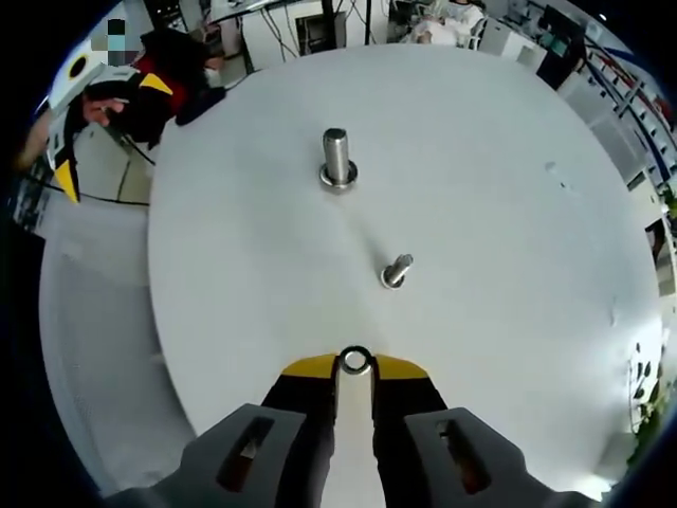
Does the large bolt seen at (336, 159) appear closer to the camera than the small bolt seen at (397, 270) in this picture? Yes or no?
no

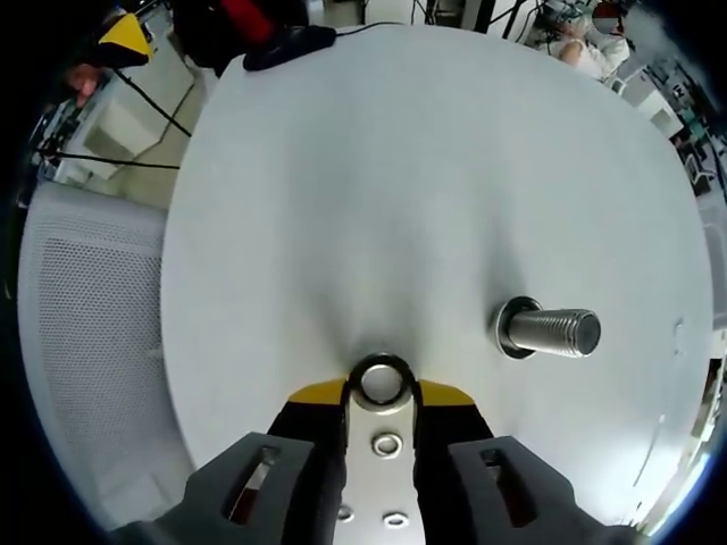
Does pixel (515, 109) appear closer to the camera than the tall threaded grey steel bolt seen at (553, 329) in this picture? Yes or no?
no

